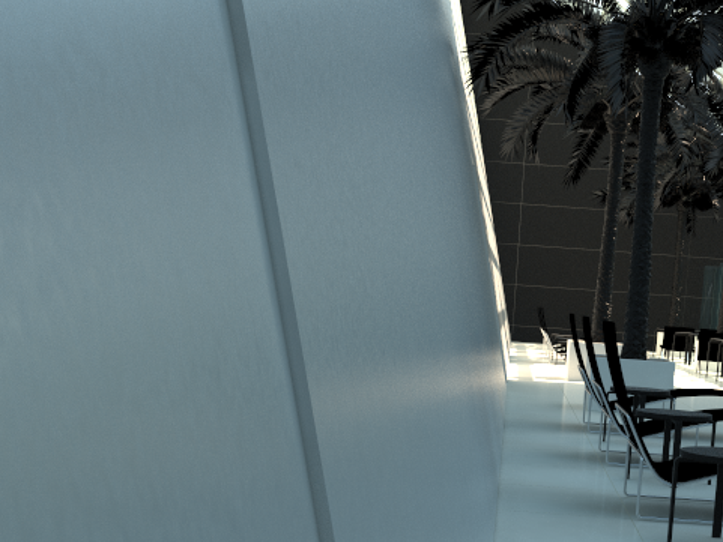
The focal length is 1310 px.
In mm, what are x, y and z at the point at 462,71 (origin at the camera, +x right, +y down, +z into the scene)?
(1686, -3257, 22262)

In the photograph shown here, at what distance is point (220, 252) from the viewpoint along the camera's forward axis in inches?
58.2

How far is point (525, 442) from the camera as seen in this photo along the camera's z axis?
11454 mm

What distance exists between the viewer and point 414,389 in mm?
3380

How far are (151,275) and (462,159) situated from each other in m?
11.5

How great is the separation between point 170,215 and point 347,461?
2.66 ft

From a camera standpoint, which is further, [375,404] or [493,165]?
[493,165]

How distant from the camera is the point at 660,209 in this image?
40.1 meters

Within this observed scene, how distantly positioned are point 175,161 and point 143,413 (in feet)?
1.14

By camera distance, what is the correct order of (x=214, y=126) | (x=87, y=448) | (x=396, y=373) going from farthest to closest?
1. (x=396, y=373)
2. (x=214, y=126)
3. (x=87, y=448)

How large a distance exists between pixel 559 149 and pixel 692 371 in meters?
14.1

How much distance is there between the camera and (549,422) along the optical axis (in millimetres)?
13505

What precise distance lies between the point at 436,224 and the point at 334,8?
2964 millimetres

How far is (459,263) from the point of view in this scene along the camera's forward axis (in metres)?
7.81

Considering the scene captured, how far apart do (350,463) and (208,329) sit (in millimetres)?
736

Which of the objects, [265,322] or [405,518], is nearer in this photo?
[265,322]

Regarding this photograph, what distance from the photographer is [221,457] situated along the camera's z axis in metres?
1.31

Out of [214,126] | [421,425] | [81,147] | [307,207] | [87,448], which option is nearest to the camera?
[87,448]

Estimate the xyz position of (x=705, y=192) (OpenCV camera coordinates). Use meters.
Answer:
(9.56, -2.21, 36.36)

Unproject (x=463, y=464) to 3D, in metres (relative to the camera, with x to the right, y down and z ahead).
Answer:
(0.39, 0.75, 5.03)

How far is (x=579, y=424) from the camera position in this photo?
44.4 ft

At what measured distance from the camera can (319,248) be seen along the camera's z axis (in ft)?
6.90

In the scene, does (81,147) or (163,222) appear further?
(163,222)
